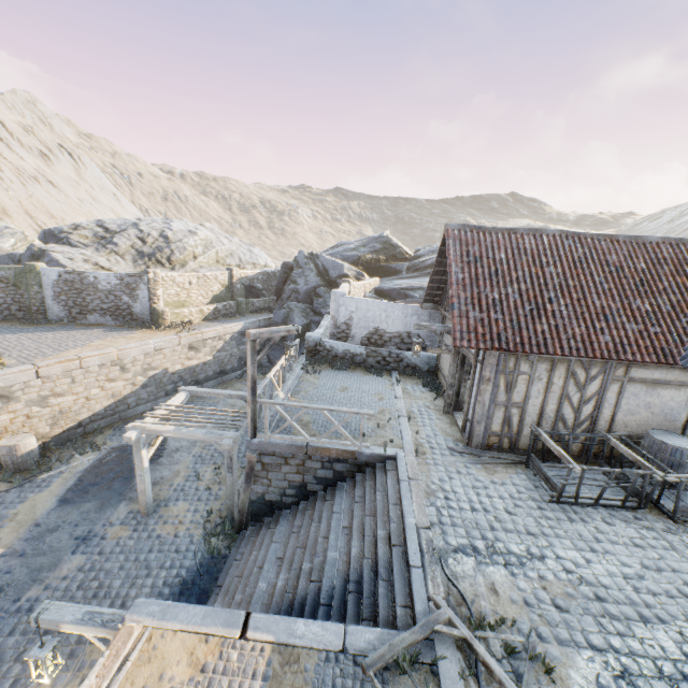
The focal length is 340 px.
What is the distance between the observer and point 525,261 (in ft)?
32.6

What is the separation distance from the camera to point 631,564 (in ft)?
20.3

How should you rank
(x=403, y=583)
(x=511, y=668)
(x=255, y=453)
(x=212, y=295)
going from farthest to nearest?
(x=212, y=295), (x=255, y=453), (x=403, y=583), (x=511, y=668)

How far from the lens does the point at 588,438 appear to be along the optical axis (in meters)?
9.06

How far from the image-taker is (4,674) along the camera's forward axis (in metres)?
6.72

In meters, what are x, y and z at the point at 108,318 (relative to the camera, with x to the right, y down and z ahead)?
(-13.58, -1.45, 19.80)

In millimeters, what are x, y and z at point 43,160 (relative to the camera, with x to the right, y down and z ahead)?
(-54044, -32968, 61875)

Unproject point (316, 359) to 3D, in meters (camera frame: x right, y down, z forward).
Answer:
(-1.25, 0.71, 15.68)

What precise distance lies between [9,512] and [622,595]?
15622 millimetres

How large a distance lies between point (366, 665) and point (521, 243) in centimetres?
1054

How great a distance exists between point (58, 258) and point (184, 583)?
21512mm

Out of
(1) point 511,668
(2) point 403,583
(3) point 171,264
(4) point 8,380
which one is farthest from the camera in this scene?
(3) point 171,264

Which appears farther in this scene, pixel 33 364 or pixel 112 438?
pixel 112 438

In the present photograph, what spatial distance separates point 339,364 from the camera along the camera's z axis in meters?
15.1

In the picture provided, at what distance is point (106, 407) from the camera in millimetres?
15492

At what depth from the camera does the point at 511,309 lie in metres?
9.05

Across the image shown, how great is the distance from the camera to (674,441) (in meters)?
8.19

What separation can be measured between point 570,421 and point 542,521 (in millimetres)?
3150

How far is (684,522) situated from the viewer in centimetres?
729

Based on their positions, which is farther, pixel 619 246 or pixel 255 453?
pixel 619 246

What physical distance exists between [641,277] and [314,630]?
37.7 feet

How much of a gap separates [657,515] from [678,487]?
88 cm

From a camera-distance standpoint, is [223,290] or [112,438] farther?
[223,290]
